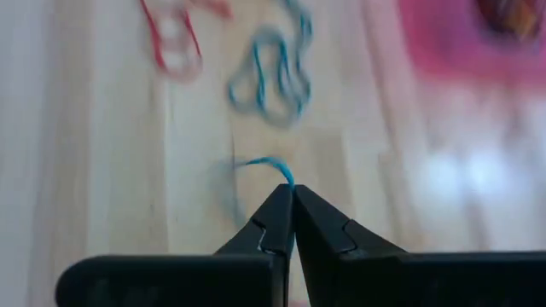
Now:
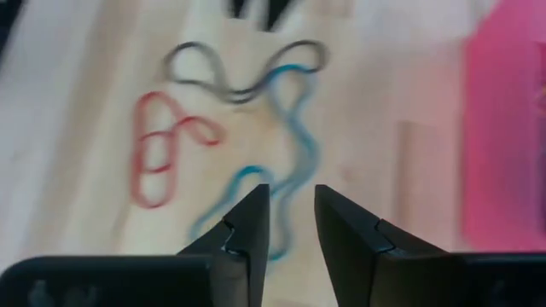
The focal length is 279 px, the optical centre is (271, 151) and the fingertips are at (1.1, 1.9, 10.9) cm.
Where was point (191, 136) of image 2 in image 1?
[201, 7]
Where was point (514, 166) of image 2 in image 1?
out of view
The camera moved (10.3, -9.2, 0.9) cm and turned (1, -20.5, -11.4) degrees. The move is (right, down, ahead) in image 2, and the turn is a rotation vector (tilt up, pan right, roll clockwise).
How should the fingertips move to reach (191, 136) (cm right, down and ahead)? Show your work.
In image 1: (201, 7)
Lens distortion: small
Corrected for the turn = (201, 7) rotated by (-1, 20.5, 11.4) degrees = (331, 13)
Parallax in x = 331 - 191 = 140 px
Pixels from centre = 331 - 271 = 60 px
Depth = (focal length * move right - pixels from centre * move ahead) / parallax = (279 * 10.3 - 60 * 0.9) / 140 = (2873.7 - 54) / 140 = 2819.7 / 140 = 20.1 cm
Right of the camera = (x - centre x) * depth / focal length = (191 - 271) * 20.1 / 279 = -5.8 cm
Down from the camera = (y - centre y) * depth / focal length = (136 - 151) * 20.1 / 279 = -1.1 cm
Offset = (right, down, depth) - fingertips = (-5.8, -1.1, 20.1) - (1.1, 1.9, 10.9) = (-6.9, -3.0, 9.2) cm
Between the fingers? no
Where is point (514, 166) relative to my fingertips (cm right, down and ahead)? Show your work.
In image 1: out of view, so can't triangulate
Depth by eye: about 14.2 cm
Right of the camera: about 12.6 cm
Down from the camera: about 0.8 cm
Offset = (right, down, depth) - fingertips = (12.6, 0.8, 14.2) - (1.1, 1.9, 10.9) = (11.5, -1.1, 3.3) cm
Between the fingers? no
